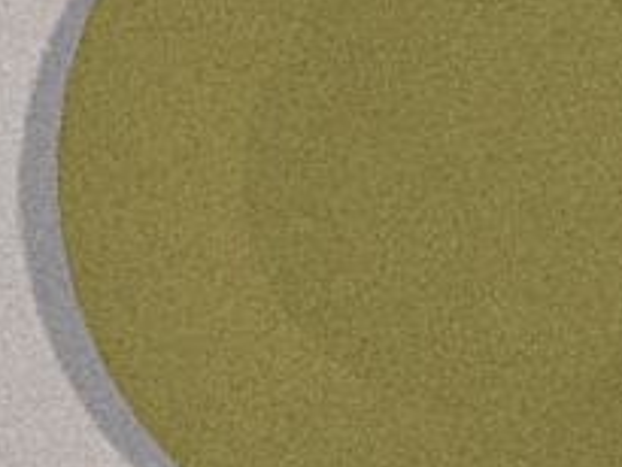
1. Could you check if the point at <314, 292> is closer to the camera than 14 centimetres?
No
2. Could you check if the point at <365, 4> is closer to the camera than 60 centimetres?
Yes
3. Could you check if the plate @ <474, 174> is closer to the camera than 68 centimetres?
Yes
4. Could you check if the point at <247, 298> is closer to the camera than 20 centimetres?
No
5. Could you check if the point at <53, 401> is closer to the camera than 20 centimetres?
No
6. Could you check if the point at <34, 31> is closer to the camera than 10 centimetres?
No
